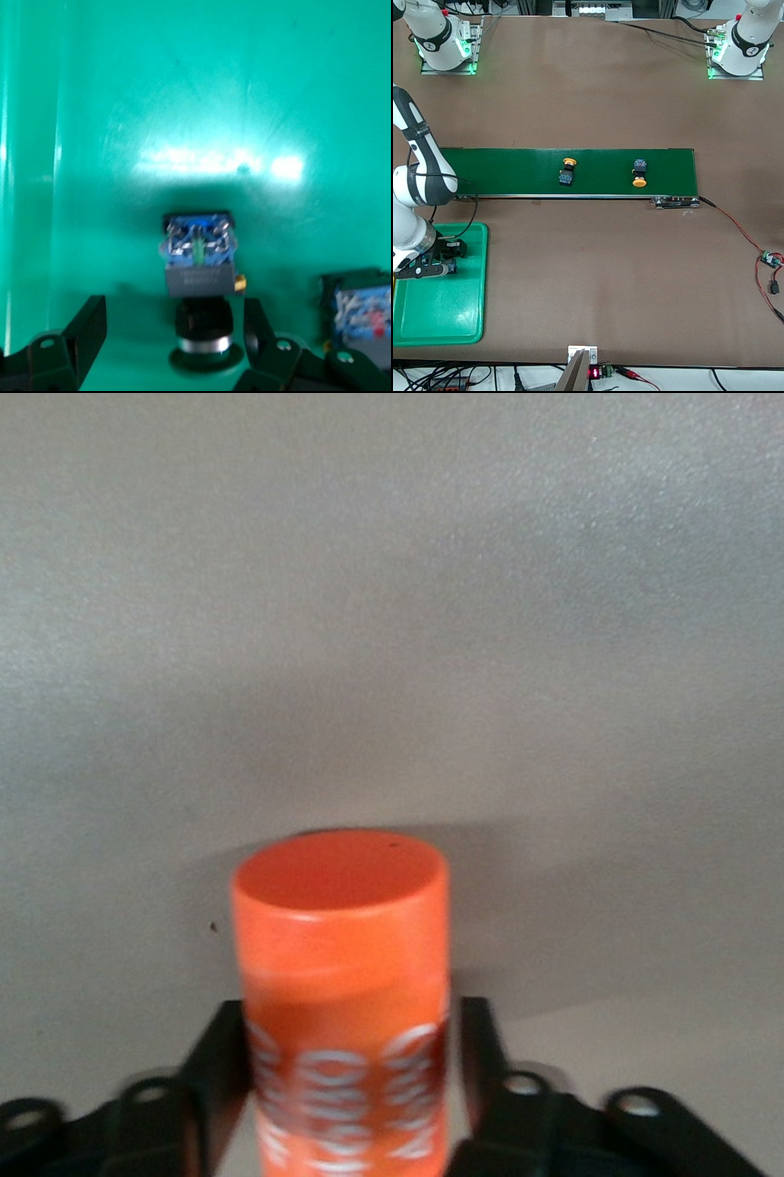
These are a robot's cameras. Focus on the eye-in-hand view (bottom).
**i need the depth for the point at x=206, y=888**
15.9 cm

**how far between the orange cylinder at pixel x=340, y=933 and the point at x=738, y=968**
11.8 cm

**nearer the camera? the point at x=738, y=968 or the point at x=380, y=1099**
the point at x=380, y=1099

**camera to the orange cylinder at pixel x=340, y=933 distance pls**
12.0 cm

